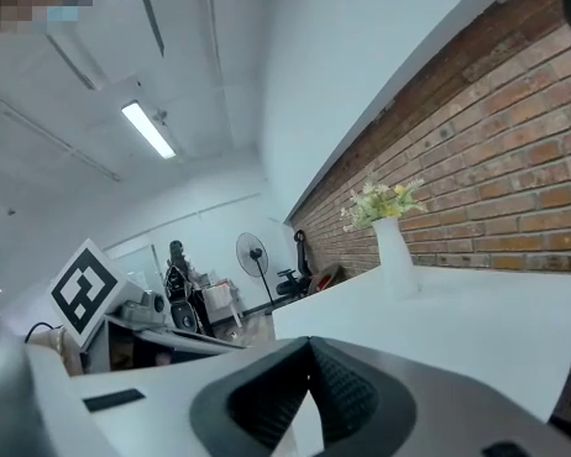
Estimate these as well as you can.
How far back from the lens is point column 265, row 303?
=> Seen from the camera, point column 265, row 303 lies at a depth of 3.25 meters.
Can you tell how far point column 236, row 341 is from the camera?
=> Seen from the camera, point column 236, row 341 lies at a depth of 2.25 meters.
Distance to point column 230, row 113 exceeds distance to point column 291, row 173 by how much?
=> Measured from the camera, point column 230, row 113 sits behind point column 291, row 173 by 0.64 meters.
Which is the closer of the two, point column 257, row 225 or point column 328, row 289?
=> Looking at point column 257, row 225 and point column 328, row 289, the camera sits closer to point column 328, row 289.
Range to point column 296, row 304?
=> In this image, the depth of point column 296, row 304 is roughly 0.75 meters.
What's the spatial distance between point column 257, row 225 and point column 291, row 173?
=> distance from point column 257, row 225 to point column 291, row 173 is roughly 1.69 meters
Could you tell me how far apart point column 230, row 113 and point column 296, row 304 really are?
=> Going straight from point column 230, row 113 to point column 296, row 304 covers 2.91 meters.
